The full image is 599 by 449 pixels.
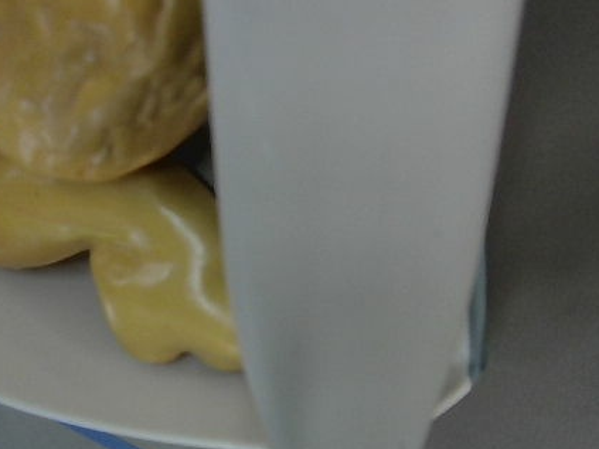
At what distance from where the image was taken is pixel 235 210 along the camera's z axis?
0.115 meters

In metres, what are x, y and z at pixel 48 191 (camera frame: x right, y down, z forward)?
(-0.064, -0.008, 0.166)

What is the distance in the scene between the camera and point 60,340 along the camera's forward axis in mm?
191

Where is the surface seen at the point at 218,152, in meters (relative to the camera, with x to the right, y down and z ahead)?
(-0.014, -0.012, 0.114)

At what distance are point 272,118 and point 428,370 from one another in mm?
55

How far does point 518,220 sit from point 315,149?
2.45 inches

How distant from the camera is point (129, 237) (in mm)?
164

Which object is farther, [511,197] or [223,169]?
[511,197]

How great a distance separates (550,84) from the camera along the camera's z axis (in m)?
0.130

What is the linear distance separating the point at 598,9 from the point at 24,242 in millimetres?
144

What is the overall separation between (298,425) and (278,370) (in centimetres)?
1.1

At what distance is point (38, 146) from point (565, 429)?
5.48 inches

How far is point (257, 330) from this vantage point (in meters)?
0.121

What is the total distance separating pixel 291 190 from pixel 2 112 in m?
0.068

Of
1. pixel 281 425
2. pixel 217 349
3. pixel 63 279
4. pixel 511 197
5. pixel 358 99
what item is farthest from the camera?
pixel 63 279

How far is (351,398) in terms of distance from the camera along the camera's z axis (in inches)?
4.61

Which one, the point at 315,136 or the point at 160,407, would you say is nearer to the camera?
the point at 315,136

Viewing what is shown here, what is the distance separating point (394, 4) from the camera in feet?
0.315

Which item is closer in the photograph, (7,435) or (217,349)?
(217,349)

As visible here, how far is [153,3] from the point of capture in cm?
11.9

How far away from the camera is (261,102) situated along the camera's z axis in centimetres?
10.4

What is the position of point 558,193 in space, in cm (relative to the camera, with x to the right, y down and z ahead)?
(5.3, -0.6, 13.7)

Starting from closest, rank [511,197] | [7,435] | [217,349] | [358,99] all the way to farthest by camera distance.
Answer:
[358,99] → [511,197] → [217,349] → [7,435]
